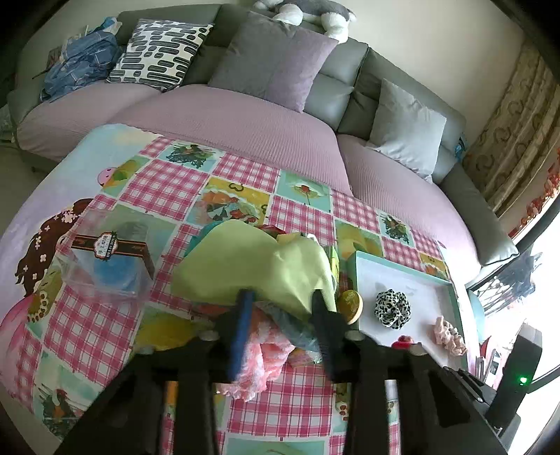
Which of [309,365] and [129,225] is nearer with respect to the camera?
[309,365]

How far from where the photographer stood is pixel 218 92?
2.159ft

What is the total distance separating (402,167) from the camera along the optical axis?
79.2 centimetres

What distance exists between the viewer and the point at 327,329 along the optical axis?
0.285 feet

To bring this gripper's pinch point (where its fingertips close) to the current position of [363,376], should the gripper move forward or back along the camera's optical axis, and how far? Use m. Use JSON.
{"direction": "back", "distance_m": 0.074}

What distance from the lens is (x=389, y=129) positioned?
74.3cm

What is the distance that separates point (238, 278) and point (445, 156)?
1.37 m

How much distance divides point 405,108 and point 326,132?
423 mm

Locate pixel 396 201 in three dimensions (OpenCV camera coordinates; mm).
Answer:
(360, -121, 581)

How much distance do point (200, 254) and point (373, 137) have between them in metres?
0.91

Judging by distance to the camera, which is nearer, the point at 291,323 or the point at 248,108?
the point at 291,323

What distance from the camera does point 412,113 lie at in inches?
27.96

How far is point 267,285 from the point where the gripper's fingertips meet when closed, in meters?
0.02

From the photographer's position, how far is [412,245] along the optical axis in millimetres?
455

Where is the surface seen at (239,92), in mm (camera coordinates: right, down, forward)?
(-159, -593, 701)

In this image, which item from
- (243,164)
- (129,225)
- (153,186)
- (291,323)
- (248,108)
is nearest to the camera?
(291,323)

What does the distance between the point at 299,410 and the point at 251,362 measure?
106 millimetres

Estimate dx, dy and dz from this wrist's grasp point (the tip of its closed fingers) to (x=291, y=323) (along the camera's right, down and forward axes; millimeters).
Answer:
(8, 20, 6)

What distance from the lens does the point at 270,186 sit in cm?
40.1

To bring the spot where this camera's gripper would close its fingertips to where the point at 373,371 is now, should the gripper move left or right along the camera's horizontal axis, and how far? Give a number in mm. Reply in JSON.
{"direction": "right", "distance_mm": 32}

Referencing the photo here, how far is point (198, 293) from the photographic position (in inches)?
5.72

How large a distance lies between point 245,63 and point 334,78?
0.44 meters

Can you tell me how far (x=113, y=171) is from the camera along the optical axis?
29.0cm

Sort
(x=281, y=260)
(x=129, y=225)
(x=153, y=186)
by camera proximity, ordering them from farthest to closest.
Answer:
(x=153, y=186), (x=129, y=225), (x=281, y=260)

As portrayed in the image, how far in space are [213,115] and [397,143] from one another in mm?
732

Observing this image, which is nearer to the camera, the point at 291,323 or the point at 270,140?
the point at 291,323

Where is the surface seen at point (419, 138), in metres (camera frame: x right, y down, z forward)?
(0.634, -0.464, 0.740)
